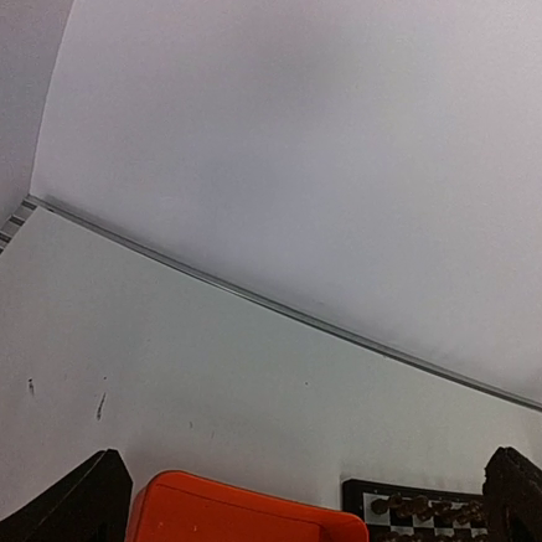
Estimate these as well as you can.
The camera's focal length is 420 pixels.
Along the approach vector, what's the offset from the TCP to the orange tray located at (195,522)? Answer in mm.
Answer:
111
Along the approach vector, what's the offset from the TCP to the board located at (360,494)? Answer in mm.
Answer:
181
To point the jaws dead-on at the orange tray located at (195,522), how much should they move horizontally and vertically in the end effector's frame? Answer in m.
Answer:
left: 0.089, down: 0.223
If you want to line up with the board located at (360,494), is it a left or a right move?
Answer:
right
